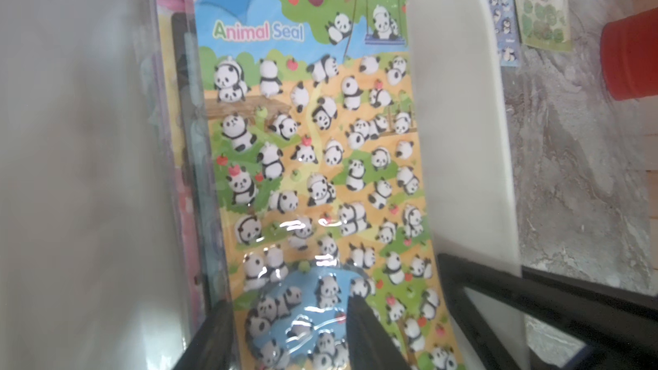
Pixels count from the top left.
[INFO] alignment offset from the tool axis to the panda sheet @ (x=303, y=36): Right by 0 cm, up by 8 cm.
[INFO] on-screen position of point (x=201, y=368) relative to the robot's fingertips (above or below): Below.
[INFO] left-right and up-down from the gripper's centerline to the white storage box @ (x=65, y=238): Left by 9 cm, up by 1 cm.
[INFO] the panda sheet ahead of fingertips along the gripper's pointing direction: 5 cm.
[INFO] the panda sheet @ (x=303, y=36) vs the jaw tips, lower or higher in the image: Higher.
